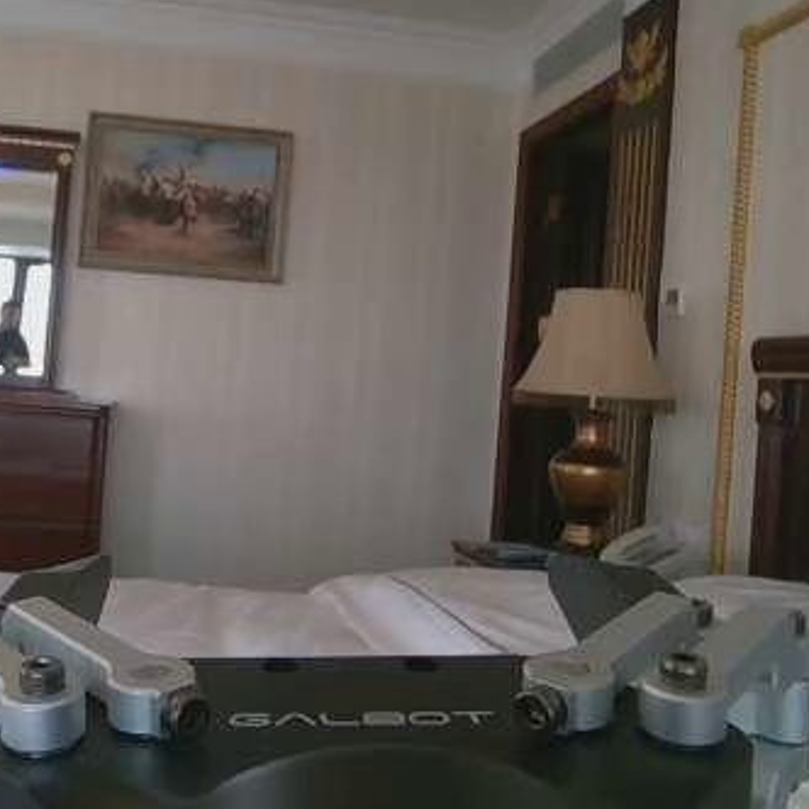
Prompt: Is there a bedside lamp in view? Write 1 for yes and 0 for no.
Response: 1

